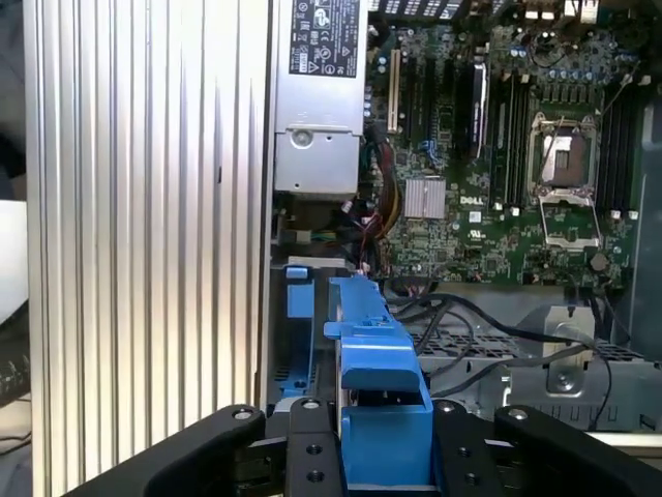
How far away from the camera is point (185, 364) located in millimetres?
502

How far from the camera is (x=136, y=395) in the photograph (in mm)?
500

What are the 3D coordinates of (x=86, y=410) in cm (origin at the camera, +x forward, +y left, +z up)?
(49.9, 30.0, -19.2)

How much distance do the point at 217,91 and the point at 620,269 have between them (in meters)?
0.522

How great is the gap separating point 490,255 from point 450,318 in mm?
89

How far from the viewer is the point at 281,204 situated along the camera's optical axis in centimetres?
35.1

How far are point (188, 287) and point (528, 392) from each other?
38.9 cm

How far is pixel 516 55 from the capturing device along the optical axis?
45.0cm

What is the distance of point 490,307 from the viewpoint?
48.7 cm

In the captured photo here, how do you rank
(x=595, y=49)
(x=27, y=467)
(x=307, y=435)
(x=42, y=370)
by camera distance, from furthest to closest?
(x=27, y=467)
(x=42, y=370)
(x=595, y=49)
(x=307, y=435)

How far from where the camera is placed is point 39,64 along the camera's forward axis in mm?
478

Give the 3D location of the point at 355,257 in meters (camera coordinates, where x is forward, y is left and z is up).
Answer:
(0.416, -0.025, -0.003)

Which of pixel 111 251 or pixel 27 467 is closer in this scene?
pixel 111 251

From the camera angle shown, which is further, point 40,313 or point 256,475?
point 40,313

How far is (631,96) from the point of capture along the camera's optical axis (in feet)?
1.513

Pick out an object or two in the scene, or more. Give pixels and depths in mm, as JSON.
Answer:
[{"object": "blue rail", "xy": [378, 408], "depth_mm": 103}]

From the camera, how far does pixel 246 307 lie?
49.8cm

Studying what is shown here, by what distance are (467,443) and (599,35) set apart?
21.16 inches
